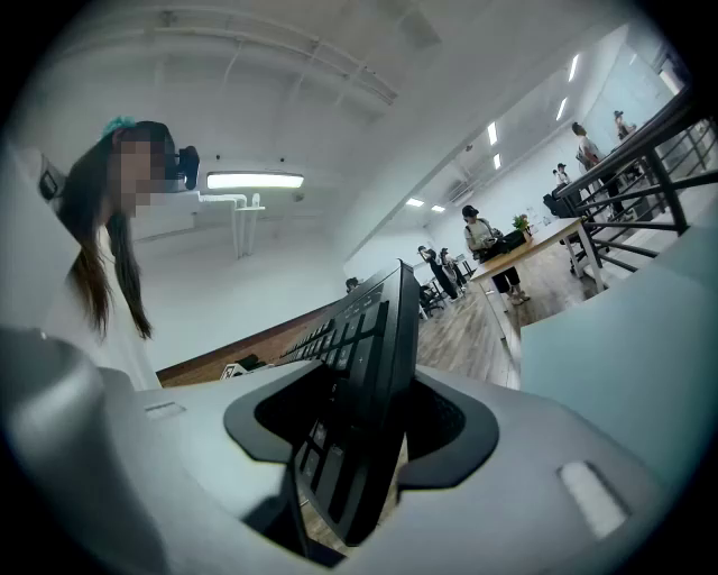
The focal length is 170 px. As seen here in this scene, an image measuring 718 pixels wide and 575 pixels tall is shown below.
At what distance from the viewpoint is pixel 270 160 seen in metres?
1.91

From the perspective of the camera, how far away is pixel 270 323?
2.60 meters

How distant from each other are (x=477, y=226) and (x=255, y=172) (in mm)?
2833

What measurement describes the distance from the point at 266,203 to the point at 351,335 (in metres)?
3.16

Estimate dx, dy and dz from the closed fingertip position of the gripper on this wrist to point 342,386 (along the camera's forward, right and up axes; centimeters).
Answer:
(-1.5, -0.4, -1.1)

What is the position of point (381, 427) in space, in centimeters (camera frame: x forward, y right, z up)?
(6.0, 0.9, -6.4)

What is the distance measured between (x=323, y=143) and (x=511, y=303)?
3759mm

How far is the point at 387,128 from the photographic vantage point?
2.12 meters

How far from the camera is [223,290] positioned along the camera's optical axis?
2.35 metres

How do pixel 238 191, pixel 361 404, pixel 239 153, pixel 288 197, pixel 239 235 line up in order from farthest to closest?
pixel 288 197 > pixel 239 235 > pixel 238 191 > pixel 239 153 > pixel 361 404

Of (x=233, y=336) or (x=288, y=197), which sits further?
(x=288, y=197)

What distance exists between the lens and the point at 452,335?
248.4 cm

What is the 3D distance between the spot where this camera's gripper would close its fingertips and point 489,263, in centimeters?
232.8

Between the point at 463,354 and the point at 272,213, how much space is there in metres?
3.69

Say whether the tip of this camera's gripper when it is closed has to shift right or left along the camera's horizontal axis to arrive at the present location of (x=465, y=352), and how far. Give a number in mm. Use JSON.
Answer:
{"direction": "right", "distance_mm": 1290}

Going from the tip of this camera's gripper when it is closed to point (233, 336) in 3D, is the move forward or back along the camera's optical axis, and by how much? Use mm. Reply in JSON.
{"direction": "forward", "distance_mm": 2081}

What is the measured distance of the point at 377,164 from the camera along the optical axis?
8.370 ft

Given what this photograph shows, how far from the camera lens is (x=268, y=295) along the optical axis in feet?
9.10

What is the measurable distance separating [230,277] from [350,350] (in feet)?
10.74

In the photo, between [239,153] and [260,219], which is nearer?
[239,153]

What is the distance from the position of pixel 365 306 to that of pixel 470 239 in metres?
2.56

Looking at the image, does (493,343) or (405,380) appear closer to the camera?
(405,380)

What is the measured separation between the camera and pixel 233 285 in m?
2.48

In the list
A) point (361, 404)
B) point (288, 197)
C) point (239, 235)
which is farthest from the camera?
point (288, 197)

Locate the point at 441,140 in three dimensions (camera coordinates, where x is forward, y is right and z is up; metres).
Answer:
(1.802, 1.104, 1.926)

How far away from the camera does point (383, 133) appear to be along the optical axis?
219.7cm

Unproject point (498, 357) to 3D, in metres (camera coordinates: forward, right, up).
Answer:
(1.313, 1.357, -0.759)
